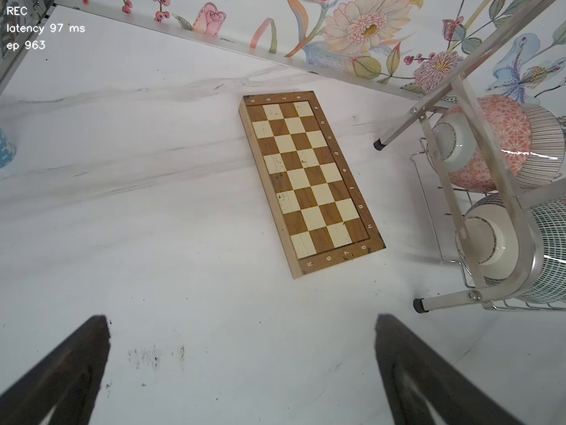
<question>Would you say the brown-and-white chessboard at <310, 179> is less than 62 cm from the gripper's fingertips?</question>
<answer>Yes</answer>
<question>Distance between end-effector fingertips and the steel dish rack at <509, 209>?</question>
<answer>About 30.1 cm</answer>
